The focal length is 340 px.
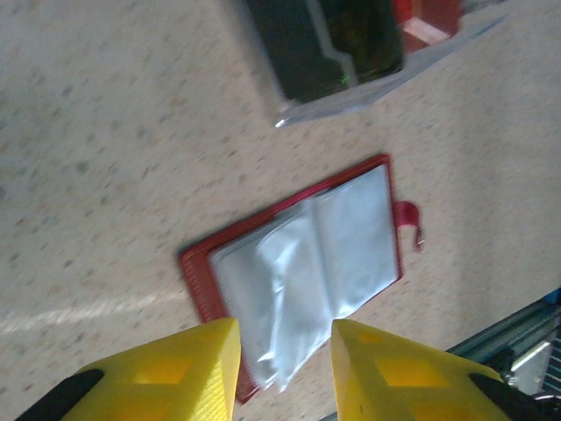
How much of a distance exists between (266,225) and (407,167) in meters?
0.13

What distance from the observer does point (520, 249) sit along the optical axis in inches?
17.22

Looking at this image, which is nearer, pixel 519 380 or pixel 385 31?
pixel 385 31

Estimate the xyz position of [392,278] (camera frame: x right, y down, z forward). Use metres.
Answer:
(0.087, 0.053, 0.264)

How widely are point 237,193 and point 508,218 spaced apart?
360mm

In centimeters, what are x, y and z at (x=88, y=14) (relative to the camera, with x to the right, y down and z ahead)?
(-7.2, -7.3, 12.6)

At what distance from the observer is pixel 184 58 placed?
149 millimetres

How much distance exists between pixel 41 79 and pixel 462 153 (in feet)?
1.01

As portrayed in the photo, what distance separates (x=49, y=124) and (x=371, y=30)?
13.3cm

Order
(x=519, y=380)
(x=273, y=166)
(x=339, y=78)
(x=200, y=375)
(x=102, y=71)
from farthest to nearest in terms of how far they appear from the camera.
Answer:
(x=519, y=380) > (x=273, y=166) > (x=339, y=78) > (x=102, y=71) > (x=200, y=375)

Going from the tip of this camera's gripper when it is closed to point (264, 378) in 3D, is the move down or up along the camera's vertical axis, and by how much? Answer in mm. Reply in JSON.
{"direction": "down", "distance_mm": 68}

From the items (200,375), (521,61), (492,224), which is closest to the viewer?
(200,375)

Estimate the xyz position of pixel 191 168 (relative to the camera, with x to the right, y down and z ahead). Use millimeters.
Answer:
(-42, -20, 162)

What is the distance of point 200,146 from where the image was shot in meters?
0.16

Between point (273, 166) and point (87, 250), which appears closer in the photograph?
point (87, 250)

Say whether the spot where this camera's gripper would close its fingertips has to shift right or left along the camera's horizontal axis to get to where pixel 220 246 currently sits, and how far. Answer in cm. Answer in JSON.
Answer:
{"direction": "left", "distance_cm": 3.2}

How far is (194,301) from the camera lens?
0.17 metres

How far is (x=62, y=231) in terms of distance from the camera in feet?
0.45

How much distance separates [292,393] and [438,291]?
0.18 meters

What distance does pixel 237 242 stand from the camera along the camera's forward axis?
0.18 metres

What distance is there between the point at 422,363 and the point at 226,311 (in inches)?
5.10

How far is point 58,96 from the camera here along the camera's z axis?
0.13m

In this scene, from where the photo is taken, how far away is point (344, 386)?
2.93 inches

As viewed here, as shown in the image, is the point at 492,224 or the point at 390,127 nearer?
the point at 390,127

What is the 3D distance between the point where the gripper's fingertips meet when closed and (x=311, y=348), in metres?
0.14

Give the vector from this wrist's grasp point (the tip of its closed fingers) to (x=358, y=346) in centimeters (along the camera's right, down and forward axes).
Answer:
(1.5, -0.5, -2.0)

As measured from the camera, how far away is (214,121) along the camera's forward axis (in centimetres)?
16.3
